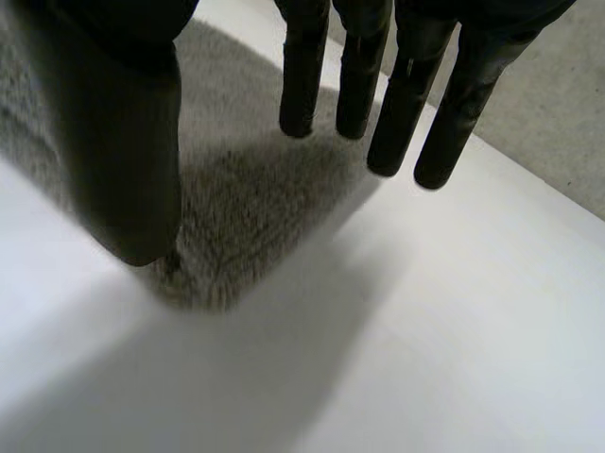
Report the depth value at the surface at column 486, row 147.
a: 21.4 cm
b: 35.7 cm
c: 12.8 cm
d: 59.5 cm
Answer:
d
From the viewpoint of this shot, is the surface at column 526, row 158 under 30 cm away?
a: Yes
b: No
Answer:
b
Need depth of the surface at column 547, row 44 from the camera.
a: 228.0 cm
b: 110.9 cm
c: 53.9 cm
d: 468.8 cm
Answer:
c
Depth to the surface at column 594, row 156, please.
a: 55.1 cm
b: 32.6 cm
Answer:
a
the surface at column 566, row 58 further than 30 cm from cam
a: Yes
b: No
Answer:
a
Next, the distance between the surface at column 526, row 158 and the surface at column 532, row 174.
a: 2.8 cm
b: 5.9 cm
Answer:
a
